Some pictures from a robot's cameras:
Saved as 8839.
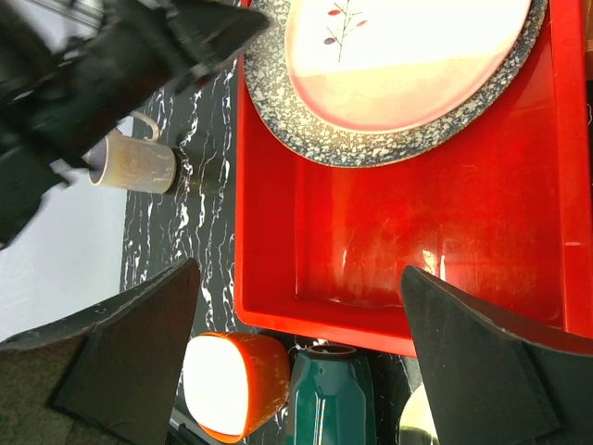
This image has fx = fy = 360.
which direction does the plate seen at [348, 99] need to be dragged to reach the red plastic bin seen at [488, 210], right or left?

right

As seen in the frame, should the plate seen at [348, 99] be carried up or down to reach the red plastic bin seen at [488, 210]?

down

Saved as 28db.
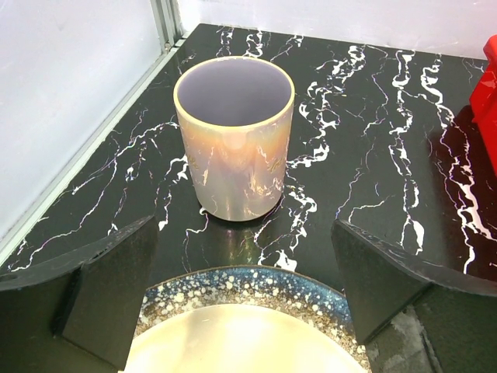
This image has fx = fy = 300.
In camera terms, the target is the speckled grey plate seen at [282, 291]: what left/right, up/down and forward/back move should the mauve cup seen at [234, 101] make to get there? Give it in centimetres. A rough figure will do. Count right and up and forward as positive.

(4, -15, -3)

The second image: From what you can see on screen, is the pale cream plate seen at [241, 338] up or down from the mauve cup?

down

